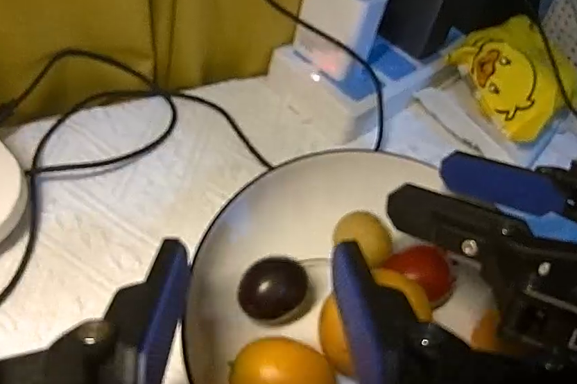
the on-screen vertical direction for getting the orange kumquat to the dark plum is up
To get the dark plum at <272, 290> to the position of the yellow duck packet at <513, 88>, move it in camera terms 168 mm right, 92 mm up and 100 mm forward.
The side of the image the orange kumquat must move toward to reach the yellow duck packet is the right.
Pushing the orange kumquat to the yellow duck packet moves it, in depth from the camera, farther
